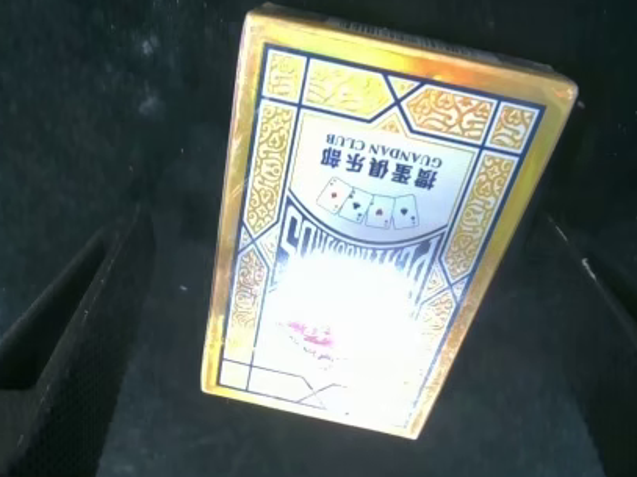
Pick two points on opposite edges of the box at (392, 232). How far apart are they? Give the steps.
Physical span ≈ 6.2 cm
Endpoints: (223, 196), (501, 256)
Apparent span = sqrt((501 - 223)^2 + (256 - 196)^2) = 284 px
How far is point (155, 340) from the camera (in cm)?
15.0
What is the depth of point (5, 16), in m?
0.107
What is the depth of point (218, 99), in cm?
11.3
